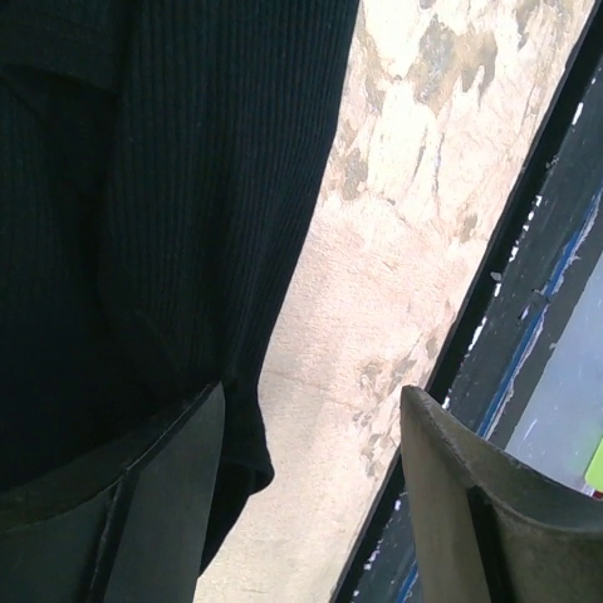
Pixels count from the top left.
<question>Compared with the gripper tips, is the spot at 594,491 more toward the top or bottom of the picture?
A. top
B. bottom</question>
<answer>B</answer>
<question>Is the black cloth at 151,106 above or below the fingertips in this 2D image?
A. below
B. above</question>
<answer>B</answer>
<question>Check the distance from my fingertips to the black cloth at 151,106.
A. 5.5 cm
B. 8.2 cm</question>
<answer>B</answer>
